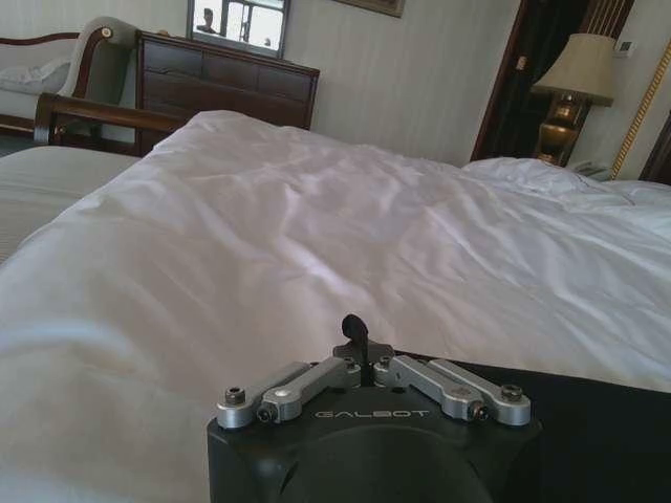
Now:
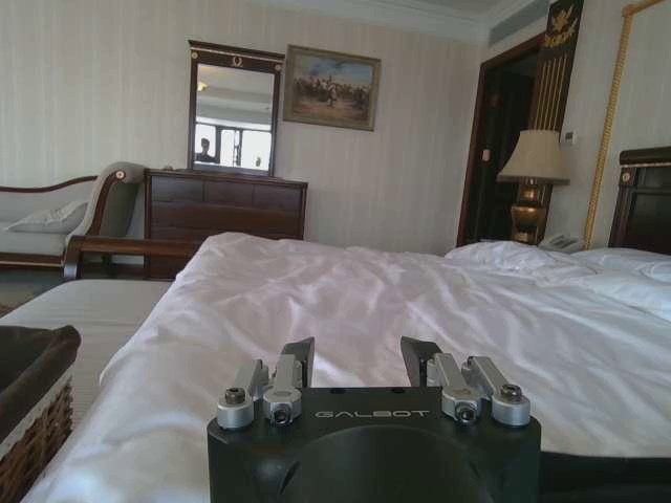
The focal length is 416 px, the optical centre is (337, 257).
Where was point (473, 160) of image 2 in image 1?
[506, 66]
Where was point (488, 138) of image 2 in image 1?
[526, 44]
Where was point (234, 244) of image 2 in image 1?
[228, 122]
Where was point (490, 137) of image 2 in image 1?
[529, 43]
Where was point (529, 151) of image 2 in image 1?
[577, 60]
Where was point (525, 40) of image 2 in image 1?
out of view
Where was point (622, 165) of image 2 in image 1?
out of view
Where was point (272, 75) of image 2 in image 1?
out of view
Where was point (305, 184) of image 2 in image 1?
[317, 72]
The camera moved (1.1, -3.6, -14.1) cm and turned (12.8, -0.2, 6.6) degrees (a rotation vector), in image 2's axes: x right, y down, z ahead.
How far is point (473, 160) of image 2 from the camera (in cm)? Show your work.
Match in image 1: (506, 66)
Lens distortion: small
Without the rotation = (506, 66) rotated by (-12.8, 0.2, -6.6) degrees = (479, 153)
Disparity in y = 153 - 160 = -7 px, too small to triangulate
Depth ≈ 379.4 cm
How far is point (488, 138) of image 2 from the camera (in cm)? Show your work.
Match in image 1: (526, 44)
Lens distortion: small
Without the rotation = (526, 44) rotated by (-12.8, 0.2, -6.6) degrees = (493, 132)
Disparity in y = 132 - 138 = -6 px, too small to triangulate
Depth ≈ 374.8 cm
